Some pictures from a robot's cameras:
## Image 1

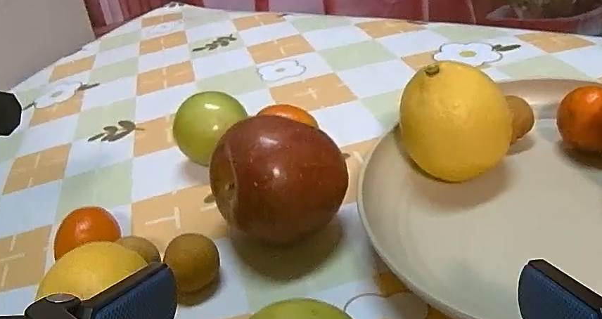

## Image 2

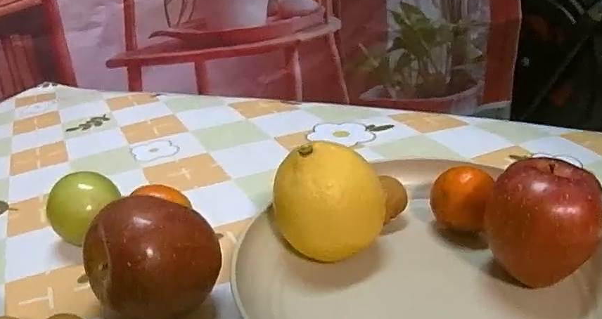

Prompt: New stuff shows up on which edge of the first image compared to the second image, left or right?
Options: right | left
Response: left

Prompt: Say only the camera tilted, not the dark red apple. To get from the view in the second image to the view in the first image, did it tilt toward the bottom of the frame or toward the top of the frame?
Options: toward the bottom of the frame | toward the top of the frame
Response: toward the bottom of the frame

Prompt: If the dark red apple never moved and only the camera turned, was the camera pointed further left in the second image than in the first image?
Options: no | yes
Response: no

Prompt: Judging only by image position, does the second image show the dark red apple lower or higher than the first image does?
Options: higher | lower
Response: lower

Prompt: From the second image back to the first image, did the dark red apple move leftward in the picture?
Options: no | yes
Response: no

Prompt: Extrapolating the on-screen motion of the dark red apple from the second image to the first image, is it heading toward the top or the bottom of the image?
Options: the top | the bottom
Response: the top

